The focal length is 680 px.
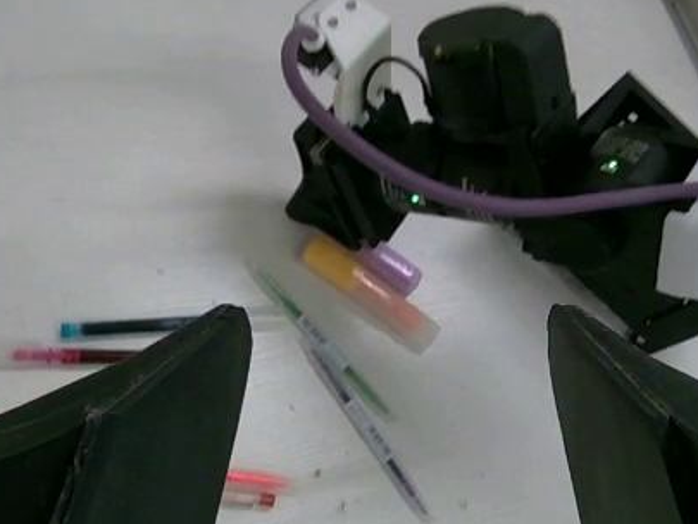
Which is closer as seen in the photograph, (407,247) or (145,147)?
(145,147)

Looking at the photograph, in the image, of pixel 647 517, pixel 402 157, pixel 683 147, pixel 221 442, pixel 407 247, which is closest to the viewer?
pixel 647 517

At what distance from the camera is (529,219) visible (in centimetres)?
33.3

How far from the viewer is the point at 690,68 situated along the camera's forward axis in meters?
0.763

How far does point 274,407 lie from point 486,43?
275 mm

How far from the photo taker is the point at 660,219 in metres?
0.298

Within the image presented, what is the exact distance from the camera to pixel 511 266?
0.567m

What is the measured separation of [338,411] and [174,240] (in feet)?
0.540

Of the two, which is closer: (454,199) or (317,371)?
(454,199)

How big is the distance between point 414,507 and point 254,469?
0.112 m

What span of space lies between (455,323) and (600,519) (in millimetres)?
428

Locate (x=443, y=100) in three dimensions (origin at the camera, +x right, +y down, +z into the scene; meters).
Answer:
(0.049, -0.083, 0.343)

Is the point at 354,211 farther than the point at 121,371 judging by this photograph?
Yes

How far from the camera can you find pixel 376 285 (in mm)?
507

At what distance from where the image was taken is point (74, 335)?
17.31 inches

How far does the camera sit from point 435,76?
1.109ft

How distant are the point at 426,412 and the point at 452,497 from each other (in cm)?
6.1

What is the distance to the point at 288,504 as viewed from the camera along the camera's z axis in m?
0.440

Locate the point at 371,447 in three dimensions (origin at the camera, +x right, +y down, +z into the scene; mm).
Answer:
(16, 127, 468)

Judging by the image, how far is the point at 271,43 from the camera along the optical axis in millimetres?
579

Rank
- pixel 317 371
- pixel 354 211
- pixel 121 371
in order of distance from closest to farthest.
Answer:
pixel 121 371, pixel 354 211, pixel 317 371

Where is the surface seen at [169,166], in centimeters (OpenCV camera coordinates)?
(-12.9, -7.0, 50.6)

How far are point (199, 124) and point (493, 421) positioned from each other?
318 millimetres
